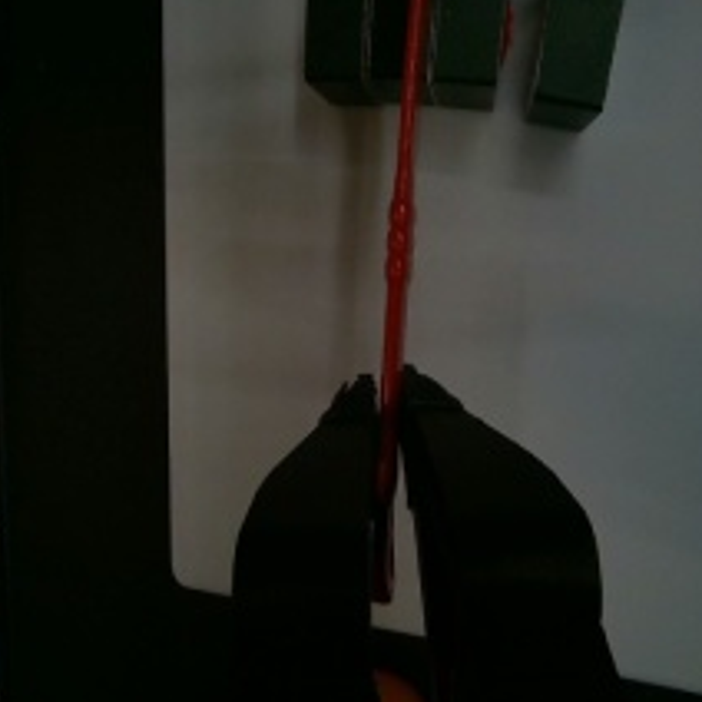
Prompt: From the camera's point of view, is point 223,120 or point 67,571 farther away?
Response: point 67,571

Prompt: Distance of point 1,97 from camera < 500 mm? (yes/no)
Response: Yes.

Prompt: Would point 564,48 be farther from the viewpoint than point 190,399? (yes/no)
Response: No.

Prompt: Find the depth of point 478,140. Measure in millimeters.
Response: 193

